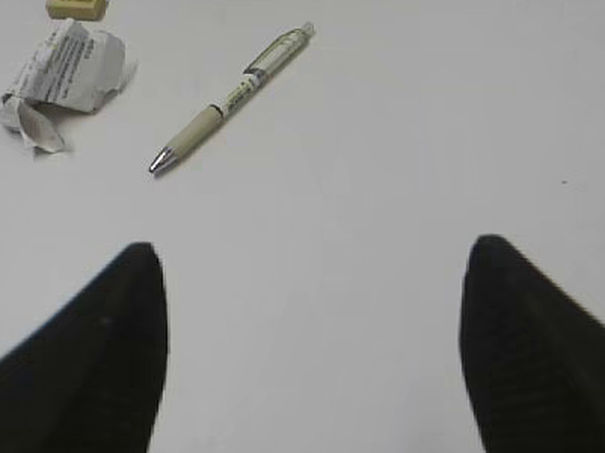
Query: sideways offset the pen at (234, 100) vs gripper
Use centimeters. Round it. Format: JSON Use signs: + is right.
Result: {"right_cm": -4}
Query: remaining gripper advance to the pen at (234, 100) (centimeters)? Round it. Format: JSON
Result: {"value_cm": 30}
